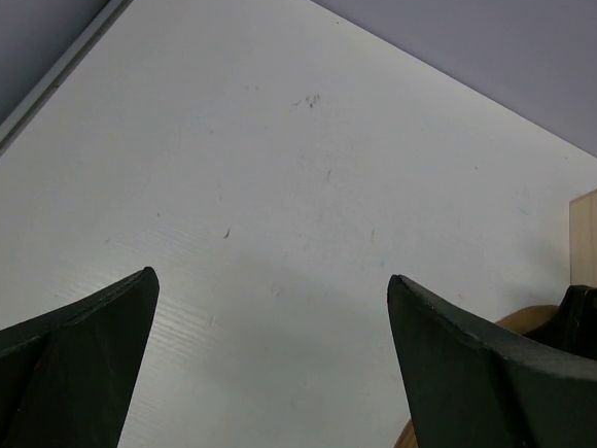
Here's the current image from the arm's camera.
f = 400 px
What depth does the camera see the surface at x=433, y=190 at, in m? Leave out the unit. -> 0.519
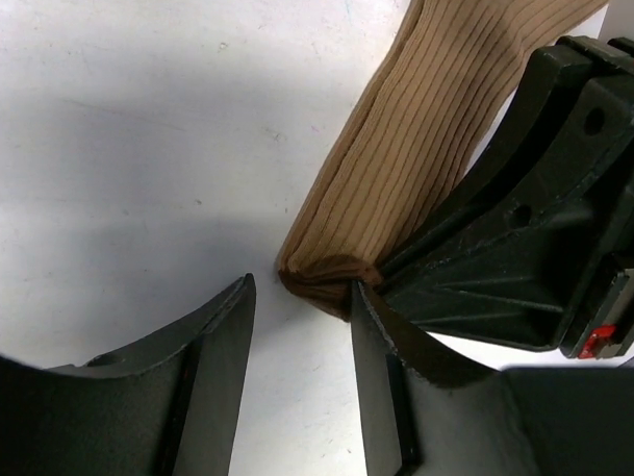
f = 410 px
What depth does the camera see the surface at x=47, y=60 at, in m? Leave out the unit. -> 0.099
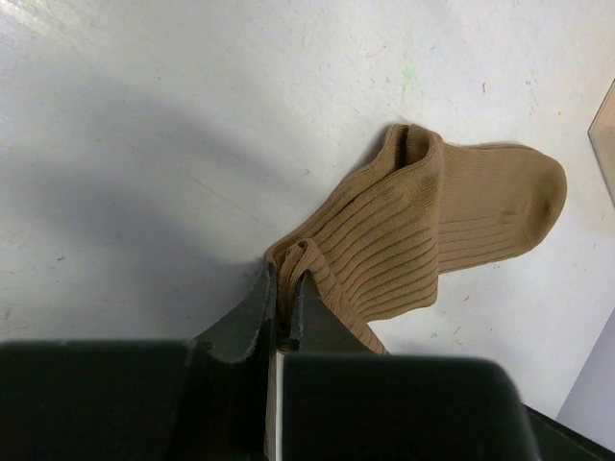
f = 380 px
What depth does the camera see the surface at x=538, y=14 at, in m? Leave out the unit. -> 0.216
